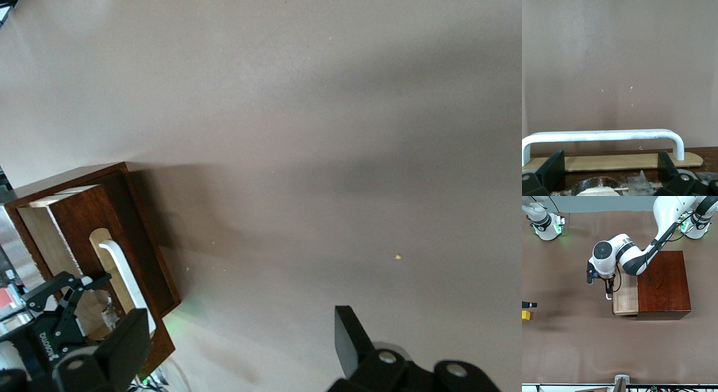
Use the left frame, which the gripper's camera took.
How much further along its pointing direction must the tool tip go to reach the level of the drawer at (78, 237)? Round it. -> 32 centimetres.
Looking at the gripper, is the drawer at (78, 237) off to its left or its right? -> Left.
